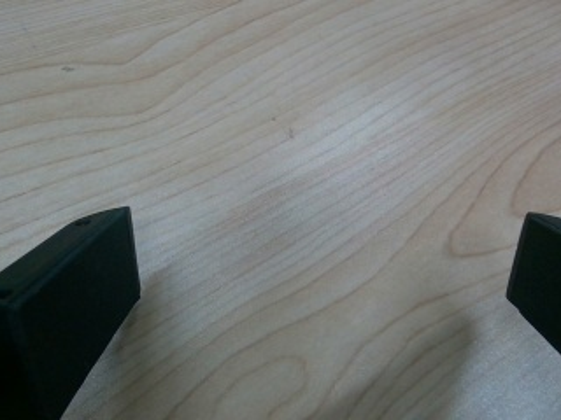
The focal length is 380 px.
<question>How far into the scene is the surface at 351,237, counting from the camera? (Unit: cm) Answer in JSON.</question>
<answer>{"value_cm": 11.2}</answer>
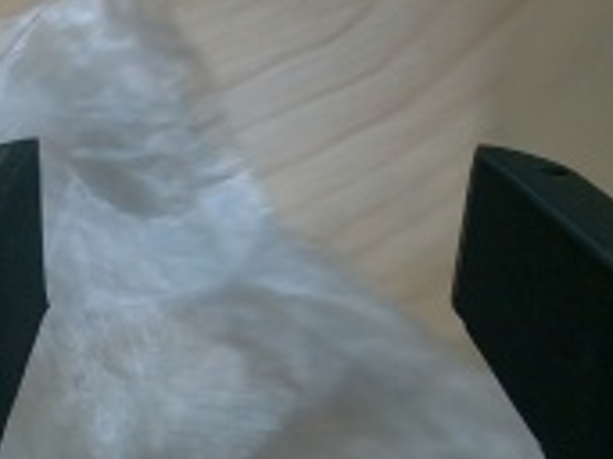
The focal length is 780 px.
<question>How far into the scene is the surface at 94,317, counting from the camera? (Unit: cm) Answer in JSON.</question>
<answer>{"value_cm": 11.6}</answer>
